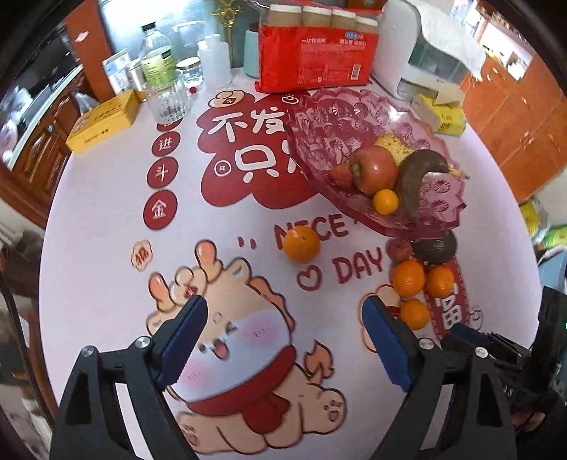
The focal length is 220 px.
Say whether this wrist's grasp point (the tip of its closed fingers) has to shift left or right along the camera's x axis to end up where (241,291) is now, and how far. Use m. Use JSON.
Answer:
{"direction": "left", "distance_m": 0.046}

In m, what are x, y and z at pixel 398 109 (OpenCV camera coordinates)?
(0.203, -0.230, 0.291)

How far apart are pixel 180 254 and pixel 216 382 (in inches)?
6.19

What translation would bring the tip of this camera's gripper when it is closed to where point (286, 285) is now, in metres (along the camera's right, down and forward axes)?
(0.005, 0.016, 0.111)

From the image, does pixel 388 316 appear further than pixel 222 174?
No

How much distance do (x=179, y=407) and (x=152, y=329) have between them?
10.2cm

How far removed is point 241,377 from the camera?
0.659ft

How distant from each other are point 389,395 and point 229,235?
11.37 inches

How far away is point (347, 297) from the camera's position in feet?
0.79

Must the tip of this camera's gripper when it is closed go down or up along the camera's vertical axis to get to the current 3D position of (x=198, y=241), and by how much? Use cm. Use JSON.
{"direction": "up", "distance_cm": 3.3}

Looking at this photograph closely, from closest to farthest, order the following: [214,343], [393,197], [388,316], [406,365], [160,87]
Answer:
[406,365], [388,316], [214,343], [393,197], [160,87]

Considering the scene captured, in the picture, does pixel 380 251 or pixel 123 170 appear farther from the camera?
pixel 123 170

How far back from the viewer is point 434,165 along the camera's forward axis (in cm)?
23.1

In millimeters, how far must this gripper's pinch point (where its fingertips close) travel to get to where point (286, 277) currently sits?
115

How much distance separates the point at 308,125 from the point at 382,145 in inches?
4.35

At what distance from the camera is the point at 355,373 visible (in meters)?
0.21

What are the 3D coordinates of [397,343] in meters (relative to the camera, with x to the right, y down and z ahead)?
(0.046, 0.042, 0.072)

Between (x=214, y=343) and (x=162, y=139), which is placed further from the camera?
(x=162, y=139)

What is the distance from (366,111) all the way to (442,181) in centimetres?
17.2

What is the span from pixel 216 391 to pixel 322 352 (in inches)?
5.03

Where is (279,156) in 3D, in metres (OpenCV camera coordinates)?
(-0.004, -0.125, 0.308)

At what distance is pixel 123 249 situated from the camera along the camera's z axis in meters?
0.24

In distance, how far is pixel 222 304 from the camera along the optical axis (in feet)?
0.75

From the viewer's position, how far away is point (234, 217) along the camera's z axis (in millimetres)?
267

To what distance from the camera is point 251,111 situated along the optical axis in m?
0.35

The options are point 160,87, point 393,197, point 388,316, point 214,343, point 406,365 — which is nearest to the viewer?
point 406,365

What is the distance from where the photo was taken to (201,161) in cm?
29.7
